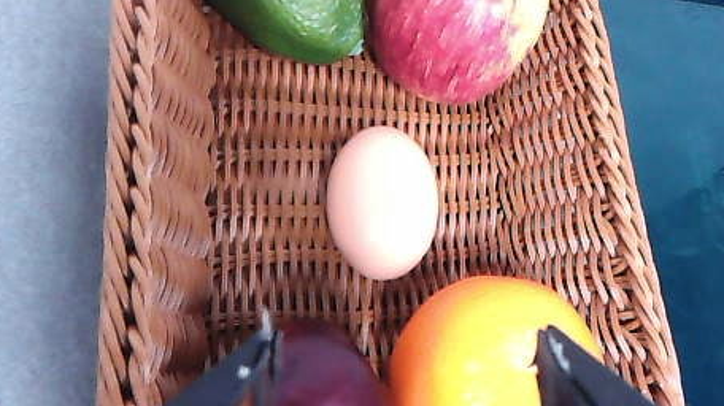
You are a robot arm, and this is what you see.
Query: To bring the basket located at x=227, y=130 to the tan egg located at x=383, y=184, is the motion to the right or to the left in the image?
Result: right
Query: Check this for me: is the tan egg located at x=383, y=184 narrower than 30 millimetres?
Result: no
